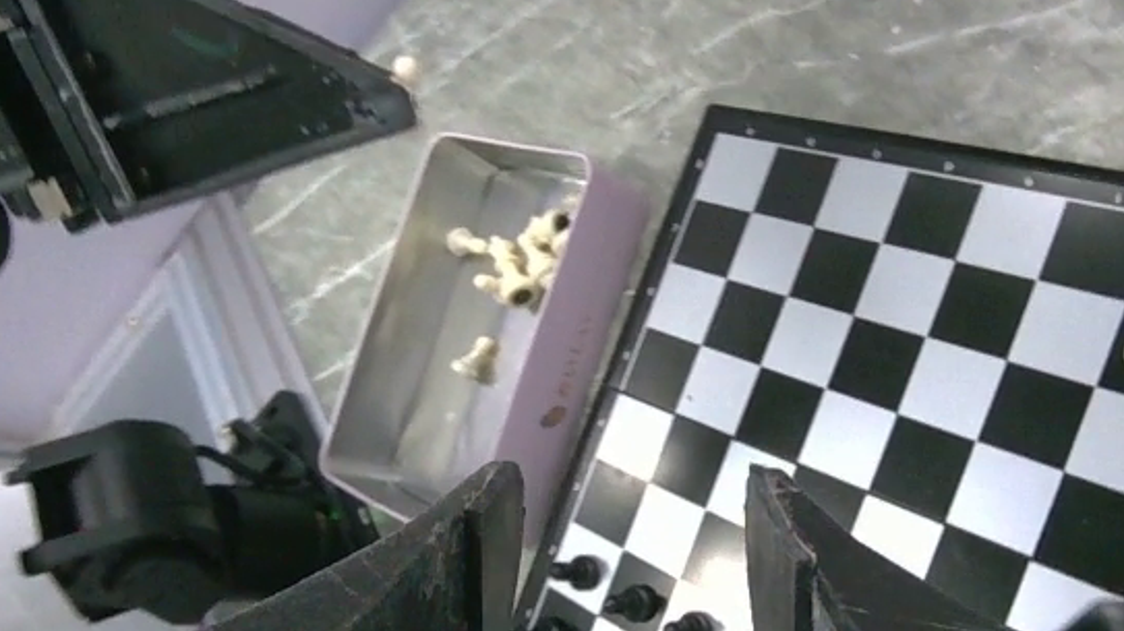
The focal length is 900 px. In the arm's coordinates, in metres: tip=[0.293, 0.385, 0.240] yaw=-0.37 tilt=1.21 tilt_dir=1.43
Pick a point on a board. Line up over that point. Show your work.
Board: at (905, 286)
Spot straight below the gripper: (955, 561)
Offset right in the image ≈ -0.011 m
Offset up in the image ≈ 0.107 m
Image right, in the arm's axes = (cos(yaw), sin(yaw)) = (cos(-0.37), sin(-0.37)) = (0.932, -0.362)
Image up, in the arm's axes = (-sin(yaw), cos(yaw)) = (0.362, 0.932)
Move = offset right * image right + offset up * image up = -0.011 * (0.932, -0.362) + 0.107 * (0.362, 0.932) = (0.028, 0.104) m
Target = tip + move = (0.293, 0.385) + (0.028, 0.104) = (0.321, 0.489) m
Distance to move = sqrt(0.028^2 + 0.104^2) = 0.108 m
Already lined up (within 0.02 m)? 0.108 >= 0.02, so no
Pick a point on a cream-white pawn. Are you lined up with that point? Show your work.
Cream-white pawn: at (472, 365)
Spot straight below the gripper: (955, 561)
Offset right in the image ≈ -0.244 m
Offset up in the image ≈ 0.111 m
Image right, in the arm's axes = (cos(yaw), sin(yaw)) = (cos(-0.37), sin(-0.37)) = (0.932, -0.362)
Image up, in the arm's axes = (-sin(yaw), cos(yaw)) = (0.362, 0.932)
Move = offset right * image right + offset up * image up = -0.244 * (0.932, -0.362) + 0.111 * (0.362, 0.932) = (-0.187, 0.192) m
Target = tip + move = (0.293, 0.385) + (-0.187, 0.192) = (0.106, 0.577) m
Distance to move = sqrt((-0.187)^2 + 0.192^2) = 0.268 m
Lined up (within 0.02 m)? 0.268 >= 0.02, so no
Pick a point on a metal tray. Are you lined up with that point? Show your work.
Metal tray: at (423, 425)
Spot straight below the gripper: (955, 561)
Offset right in the image ≈ -0.286 m
Offset up in the image ≈ 0.085 m
Image right, in the arm's axes = (cos(yaw), sin(yaw)) = (cos(-0.37), sin(-0.37)) = (0.932, -0.362)
Image up, in the arm's axes = (-sin(yaw), cos(yaw)) = (0.362, 0.932)
Move = offset right * image right + offset up * image up = -0.286 * (0.932, -0.362) + 0.085 * (0.362, 0.932) = (-0.236, 0.183) m
Target = tip + move = (0.293, 0.385) + (-0.236, 0.183) = (0.057, 0.568) m
Distance to move = sqrt((-0.236)^2 + 0.183^2) = 0.299 m
Lined up (within 0.02 m)? 0.299 >= 0.02, so no
